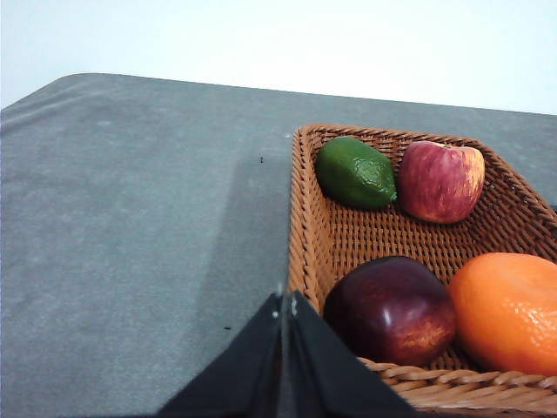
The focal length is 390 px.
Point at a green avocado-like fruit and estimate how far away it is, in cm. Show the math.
Pixel: (355, 172)
Endpoints: (317, 155), (396, 195)
Size in pixels = √((396 − 317)² + (195 − 155)²) = 89 px
Actual size ≈ 8.1 cm
Distance = focal length × actual size ÷ size in pixels = 390 × 8.1 ÷ 89 = 35.5 cm
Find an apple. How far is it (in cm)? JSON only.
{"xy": [439, 181], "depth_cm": 32.4}
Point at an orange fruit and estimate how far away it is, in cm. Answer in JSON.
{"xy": [505, 311], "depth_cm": 20.5}
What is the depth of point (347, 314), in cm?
20.5
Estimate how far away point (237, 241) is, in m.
0.334
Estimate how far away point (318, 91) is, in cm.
70.9
